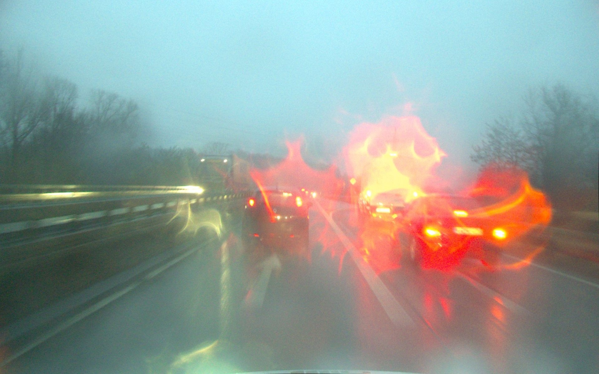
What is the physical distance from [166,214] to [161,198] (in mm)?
1576

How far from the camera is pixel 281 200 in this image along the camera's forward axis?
1113 cm

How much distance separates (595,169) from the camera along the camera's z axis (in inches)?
724

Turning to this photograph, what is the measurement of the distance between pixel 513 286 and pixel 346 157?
5128cm

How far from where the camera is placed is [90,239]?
797 cm

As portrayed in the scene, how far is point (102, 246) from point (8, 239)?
2.74 meters

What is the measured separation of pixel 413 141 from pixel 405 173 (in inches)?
47.2

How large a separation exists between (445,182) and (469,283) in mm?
1718

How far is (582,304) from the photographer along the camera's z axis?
6.80 m

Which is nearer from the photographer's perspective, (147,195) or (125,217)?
(125,217)

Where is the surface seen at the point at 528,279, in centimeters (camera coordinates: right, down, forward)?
(384, 156, 866)

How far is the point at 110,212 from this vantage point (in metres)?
9.84

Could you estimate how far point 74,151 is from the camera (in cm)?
4431

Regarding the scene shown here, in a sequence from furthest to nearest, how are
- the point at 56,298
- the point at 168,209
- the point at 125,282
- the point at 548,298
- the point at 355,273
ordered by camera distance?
the point at 168,209
the point at 355,273
the point at 125,282
the point at 548,298
the point at 56,298

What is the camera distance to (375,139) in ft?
62.2

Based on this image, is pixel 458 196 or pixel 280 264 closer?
pixel 458 196

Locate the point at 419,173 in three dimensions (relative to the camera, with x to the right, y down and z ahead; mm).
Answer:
(4339, -368, 18955)

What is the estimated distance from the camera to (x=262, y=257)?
1106cm

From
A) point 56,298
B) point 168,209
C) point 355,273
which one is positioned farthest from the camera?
point 168,209

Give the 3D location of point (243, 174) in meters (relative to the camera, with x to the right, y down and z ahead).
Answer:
(-1.33, -0.20, 11.00)

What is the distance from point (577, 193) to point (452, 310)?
42.4 ft

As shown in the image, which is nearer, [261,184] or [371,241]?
[261,184]

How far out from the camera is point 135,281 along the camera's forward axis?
25.2 feet
